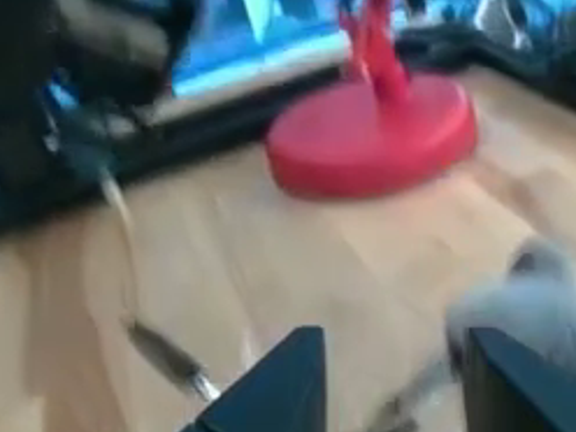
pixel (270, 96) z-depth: 63 centimetres
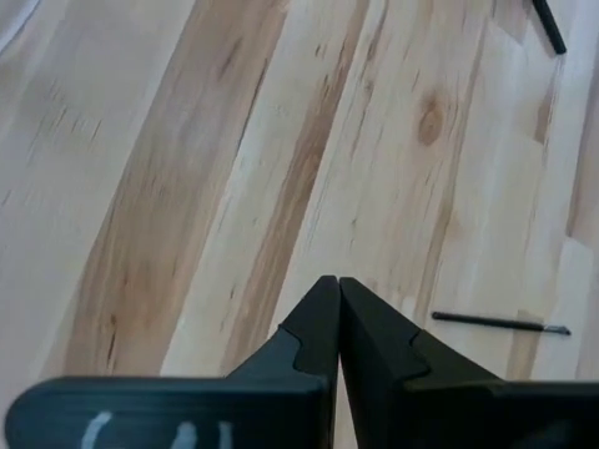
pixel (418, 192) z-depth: 25 centimetres
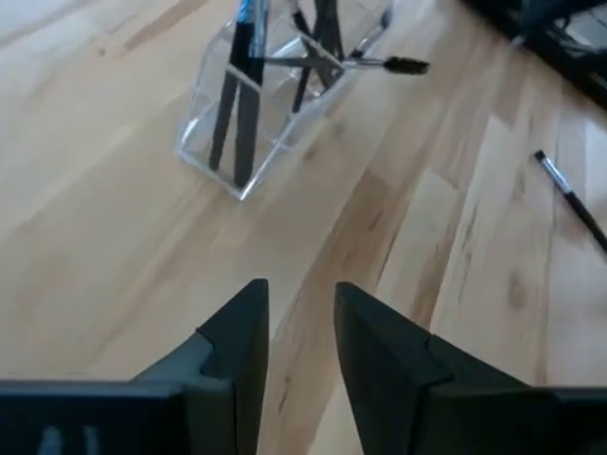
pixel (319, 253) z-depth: 26 centimetres
